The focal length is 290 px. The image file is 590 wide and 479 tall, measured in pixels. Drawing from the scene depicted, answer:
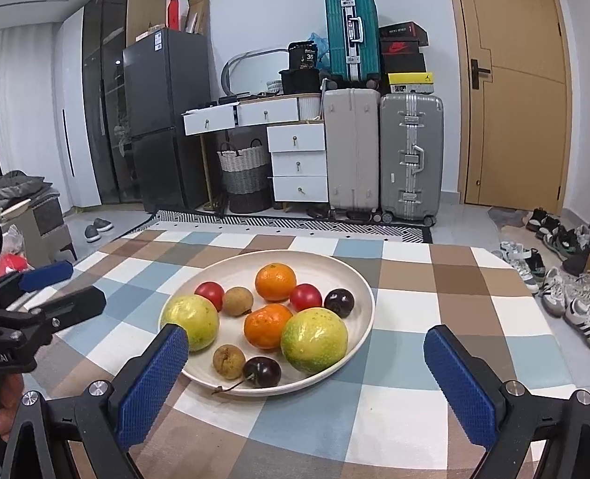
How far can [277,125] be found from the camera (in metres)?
1.598

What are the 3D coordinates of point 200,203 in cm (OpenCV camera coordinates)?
(-73.6, -28.3, 213.1)

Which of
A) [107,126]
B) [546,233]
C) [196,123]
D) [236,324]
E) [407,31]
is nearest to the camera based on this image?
[236,324]

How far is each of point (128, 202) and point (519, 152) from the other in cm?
332.1

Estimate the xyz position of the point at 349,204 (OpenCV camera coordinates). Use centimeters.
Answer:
(32.0, -20.5, 165.4)

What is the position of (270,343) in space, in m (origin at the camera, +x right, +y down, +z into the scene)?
(-0.019, 0.080, 0.210)

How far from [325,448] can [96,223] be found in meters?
2.471

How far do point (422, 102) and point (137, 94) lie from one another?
1.997 m

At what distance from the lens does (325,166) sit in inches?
63.56

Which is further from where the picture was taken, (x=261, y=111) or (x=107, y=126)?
(x=107, y=126)

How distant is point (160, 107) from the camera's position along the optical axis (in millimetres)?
1762

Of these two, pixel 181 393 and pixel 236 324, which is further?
pixel 236 324

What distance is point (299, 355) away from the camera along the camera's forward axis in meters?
0.176

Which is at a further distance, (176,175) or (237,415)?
(176,175)

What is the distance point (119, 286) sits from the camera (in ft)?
1.134

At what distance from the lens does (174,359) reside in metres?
0.093

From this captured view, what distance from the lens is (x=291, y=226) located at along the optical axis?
5.424ft

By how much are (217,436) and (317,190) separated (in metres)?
1.609

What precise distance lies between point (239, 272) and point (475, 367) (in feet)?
0.938

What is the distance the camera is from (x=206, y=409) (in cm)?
17.9

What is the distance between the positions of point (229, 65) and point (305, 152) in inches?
42.78

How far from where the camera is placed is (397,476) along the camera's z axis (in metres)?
0.118

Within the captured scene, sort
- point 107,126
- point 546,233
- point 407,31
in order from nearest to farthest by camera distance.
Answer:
point 546,233
point 407,31
point 107,126
